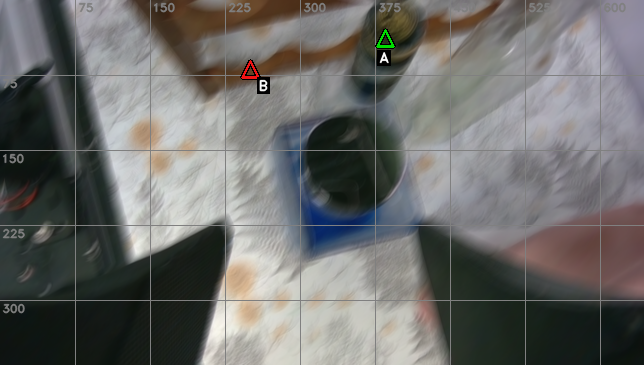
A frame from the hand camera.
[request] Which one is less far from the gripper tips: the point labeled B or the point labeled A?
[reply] The point labeled A
